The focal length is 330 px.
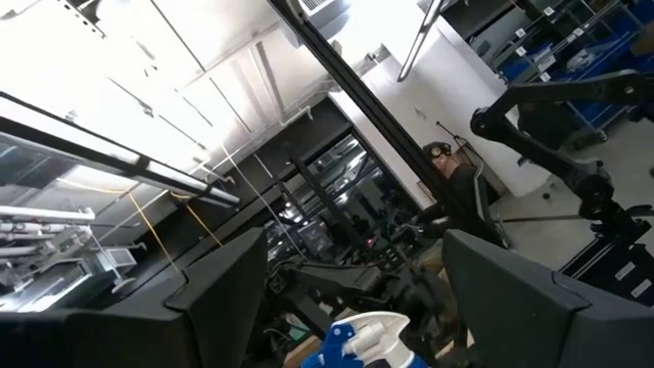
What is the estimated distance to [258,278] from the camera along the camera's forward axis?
0.097 meters

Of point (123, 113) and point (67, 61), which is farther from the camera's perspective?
point (123, 113)

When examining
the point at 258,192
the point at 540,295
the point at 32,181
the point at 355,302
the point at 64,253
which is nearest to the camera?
the point at 540,295

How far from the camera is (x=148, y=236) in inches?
189.58

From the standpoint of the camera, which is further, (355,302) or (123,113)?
(123,113)

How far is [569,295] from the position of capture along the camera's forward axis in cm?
6.3

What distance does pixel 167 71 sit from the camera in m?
2.884

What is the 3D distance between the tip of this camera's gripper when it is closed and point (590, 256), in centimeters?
82.2

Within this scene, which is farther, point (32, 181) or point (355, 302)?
point (32, 181)

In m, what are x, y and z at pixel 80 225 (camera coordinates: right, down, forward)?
(-2.718, 0.417, 3.579)

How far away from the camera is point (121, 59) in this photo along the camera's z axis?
2.501 m

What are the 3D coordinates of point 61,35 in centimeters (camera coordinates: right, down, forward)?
(-169.7, -96.5, 208.1)

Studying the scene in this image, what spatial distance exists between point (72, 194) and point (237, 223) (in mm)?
2088

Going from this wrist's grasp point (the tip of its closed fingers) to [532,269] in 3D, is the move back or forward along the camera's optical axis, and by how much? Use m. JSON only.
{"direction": "back", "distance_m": 0.034}

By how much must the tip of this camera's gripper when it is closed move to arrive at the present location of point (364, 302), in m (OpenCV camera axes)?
(0.049, 0.174, 0.446)

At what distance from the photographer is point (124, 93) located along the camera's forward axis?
9.089ft

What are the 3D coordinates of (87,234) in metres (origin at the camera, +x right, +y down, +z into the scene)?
(-2.677, 0.524, 3.631)

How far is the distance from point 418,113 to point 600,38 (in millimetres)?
2588

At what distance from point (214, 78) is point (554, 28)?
452.0 centimetres

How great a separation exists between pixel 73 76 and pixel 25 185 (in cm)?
88.3

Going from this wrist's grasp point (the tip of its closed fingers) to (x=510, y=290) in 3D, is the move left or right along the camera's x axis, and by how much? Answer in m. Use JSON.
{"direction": "right", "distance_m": 0.030}

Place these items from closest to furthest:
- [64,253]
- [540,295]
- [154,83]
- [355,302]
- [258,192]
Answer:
[540,295], [355,302], [154,83], [64,253], [258,192]

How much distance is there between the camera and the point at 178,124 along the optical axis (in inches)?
140.56

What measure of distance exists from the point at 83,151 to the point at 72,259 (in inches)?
111.80

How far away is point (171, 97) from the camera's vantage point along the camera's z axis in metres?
3.186

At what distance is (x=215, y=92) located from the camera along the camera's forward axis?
3.549 meters

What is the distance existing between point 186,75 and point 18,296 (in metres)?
2.926
